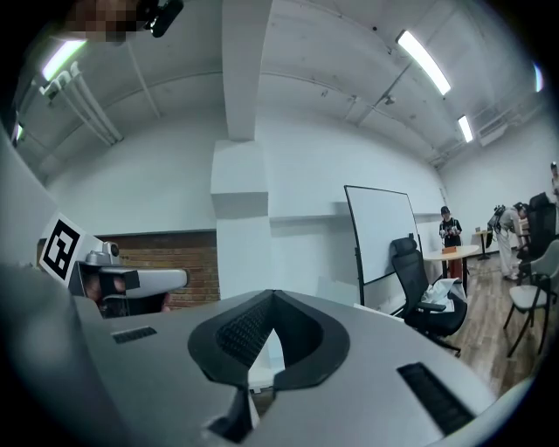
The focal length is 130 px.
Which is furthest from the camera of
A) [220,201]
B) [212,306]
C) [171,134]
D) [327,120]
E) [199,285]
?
[327,120]

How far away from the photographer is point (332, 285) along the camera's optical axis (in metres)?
0.599

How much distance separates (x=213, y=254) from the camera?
1.070 metres

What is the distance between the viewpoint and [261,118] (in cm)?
137.3

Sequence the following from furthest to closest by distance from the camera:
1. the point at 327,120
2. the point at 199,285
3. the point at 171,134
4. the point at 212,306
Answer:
the point at 327,120, the point at 171,134, the point at 199,285, the point at 212,306

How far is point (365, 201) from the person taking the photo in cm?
115.0

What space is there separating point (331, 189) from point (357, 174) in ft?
1.756

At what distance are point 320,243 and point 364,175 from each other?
1.099 meters

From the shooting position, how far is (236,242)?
0.950 metres

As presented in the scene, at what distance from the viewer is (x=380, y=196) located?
1223mm

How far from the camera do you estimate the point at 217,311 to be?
0.069m

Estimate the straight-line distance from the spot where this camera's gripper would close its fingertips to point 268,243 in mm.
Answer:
894

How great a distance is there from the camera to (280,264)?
115.3 centimetres

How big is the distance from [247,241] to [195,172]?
82.0 centimetres

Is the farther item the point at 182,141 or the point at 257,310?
the point at 182,141

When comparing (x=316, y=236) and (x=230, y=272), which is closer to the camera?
(x=230, y=272)

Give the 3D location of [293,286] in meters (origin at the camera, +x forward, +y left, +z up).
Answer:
(1.123, -0.147, -0.567)

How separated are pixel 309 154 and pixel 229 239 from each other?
121.9 centimetres

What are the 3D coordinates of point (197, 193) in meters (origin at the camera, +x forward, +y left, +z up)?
(1.026, 0.690, 0.267)

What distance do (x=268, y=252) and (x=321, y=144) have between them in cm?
142.3

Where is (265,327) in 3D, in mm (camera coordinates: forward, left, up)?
(92, 10, -85)

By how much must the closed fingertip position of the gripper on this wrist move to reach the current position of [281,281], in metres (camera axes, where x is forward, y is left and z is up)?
(1.009, -0.043, -0.457)

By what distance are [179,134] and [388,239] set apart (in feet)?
8.285

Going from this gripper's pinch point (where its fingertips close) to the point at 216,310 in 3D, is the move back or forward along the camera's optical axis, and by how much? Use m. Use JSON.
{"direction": "back", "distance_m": 0.036}

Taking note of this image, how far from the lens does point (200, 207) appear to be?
100.5cm

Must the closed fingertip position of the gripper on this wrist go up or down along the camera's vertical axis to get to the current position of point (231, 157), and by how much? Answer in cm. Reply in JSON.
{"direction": "up", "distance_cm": 57.7}

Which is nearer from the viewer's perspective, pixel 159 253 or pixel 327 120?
pixel 159 253
